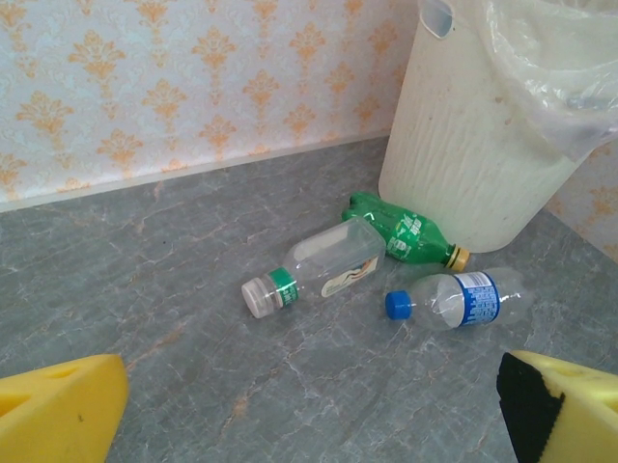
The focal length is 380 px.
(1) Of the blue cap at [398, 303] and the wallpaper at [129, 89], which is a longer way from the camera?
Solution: the wallpaper
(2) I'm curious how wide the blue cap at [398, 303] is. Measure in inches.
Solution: 1.1 in
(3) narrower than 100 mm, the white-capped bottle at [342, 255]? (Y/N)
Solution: Y
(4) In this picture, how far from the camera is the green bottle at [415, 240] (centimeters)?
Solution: 45.3 cm
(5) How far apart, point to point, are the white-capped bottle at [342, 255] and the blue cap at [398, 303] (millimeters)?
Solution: 77 mm
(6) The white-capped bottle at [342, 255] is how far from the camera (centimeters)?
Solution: 41.5 cm
